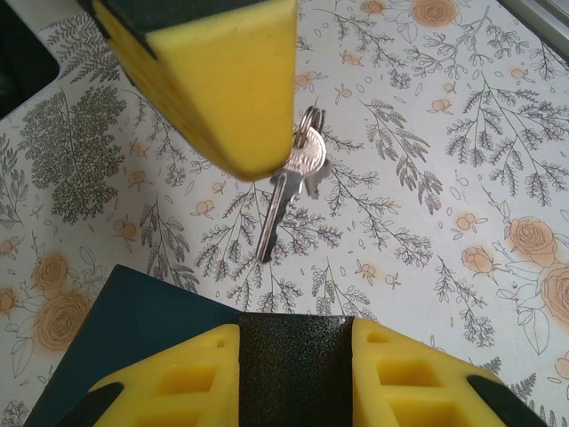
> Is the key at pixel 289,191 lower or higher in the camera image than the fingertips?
Higher.
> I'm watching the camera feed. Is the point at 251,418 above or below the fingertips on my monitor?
Below.
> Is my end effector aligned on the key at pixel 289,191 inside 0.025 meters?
Nope.
